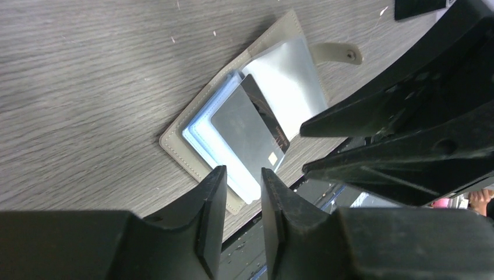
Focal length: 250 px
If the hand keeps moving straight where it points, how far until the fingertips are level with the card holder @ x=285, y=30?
roughly 132 mm
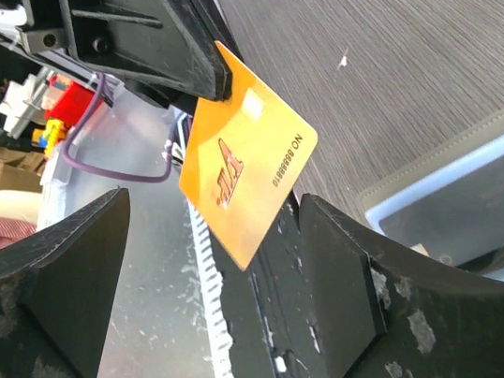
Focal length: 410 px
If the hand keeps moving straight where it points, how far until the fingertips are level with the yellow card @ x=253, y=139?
roughly 13 mm
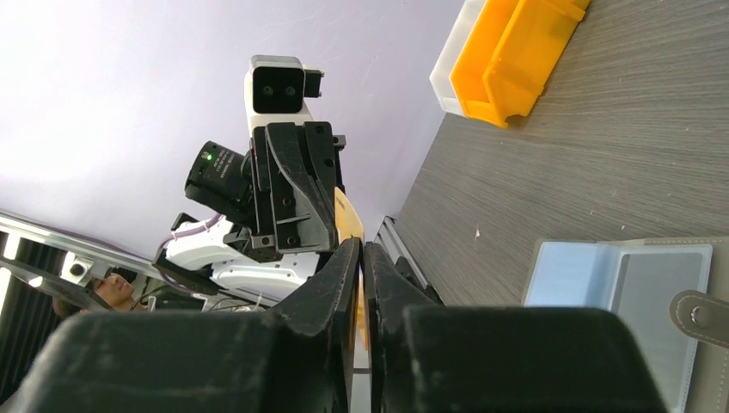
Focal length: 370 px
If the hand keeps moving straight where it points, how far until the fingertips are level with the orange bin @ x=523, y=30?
roughly 333 mm
